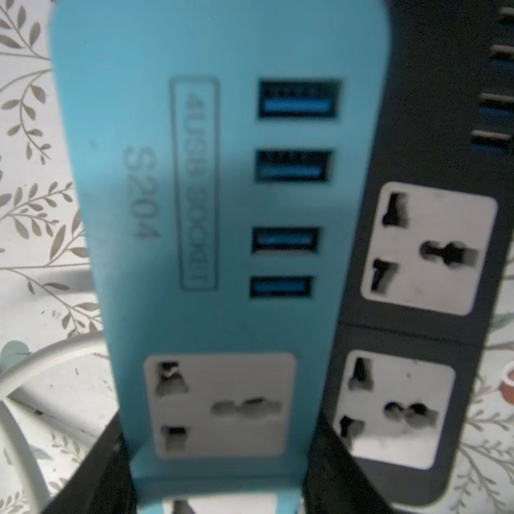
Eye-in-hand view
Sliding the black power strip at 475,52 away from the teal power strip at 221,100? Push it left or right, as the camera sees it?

right

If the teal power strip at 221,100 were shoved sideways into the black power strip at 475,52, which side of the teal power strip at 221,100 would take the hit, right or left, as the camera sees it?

right

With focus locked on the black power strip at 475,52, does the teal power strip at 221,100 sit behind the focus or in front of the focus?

in front of the focus

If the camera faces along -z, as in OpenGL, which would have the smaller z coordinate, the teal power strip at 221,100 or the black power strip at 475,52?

the black power strip

